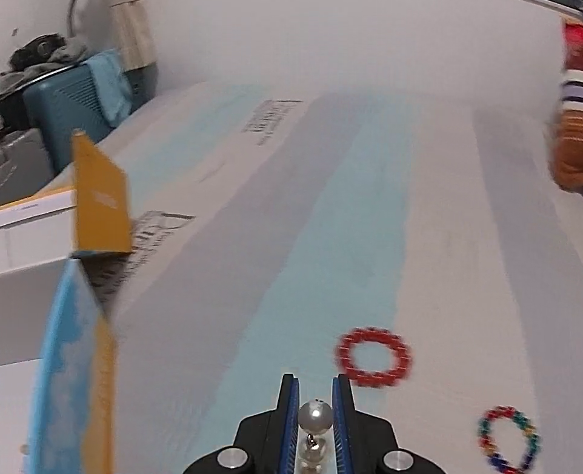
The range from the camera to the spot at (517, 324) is 36 cm.
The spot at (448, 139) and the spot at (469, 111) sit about 23 cm from each other.
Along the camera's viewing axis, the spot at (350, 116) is 92 cm out.
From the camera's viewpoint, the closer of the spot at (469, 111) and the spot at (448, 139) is the spot at (448, 139).
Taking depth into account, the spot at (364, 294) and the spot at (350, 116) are 64 cm apart.
